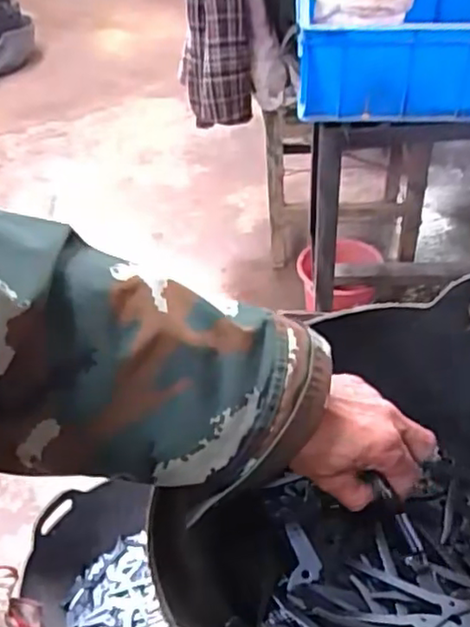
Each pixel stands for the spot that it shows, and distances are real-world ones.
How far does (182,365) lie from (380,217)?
1664 mm

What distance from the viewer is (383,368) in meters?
0.604

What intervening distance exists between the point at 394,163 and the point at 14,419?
1755 mm

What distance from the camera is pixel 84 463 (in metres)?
0.376

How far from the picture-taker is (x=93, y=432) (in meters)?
0.367

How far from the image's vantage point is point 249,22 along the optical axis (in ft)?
5.248

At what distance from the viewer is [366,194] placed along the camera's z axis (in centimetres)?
237.7

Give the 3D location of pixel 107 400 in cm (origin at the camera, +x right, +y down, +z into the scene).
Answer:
(-7.2, 5.2, 36.3)

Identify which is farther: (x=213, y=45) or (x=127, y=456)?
(x=213, y=45)

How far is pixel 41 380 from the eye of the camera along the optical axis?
34.1 centimetres

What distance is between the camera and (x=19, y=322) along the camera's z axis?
0.318 meters

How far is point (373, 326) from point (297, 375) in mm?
203

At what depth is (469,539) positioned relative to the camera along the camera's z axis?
1.530 ft

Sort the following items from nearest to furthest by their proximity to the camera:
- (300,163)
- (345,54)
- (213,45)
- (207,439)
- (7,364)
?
(7,364) → (207,439) → (345,54) → (213,45) → (300,163)

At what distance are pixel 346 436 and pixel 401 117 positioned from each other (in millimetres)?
871

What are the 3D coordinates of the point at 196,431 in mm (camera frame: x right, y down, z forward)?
(-23, 72, 377)

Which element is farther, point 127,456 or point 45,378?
point 127,456

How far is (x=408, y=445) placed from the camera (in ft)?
1.499

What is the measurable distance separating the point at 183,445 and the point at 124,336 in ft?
0.248

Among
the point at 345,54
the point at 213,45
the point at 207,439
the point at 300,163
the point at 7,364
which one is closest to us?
the point at 7,364

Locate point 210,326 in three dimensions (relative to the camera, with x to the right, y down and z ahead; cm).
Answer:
(-1.4, 1.1, 38.1)

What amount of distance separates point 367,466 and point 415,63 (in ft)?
2.748

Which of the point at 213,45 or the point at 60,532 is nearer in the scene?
the point at 60,532
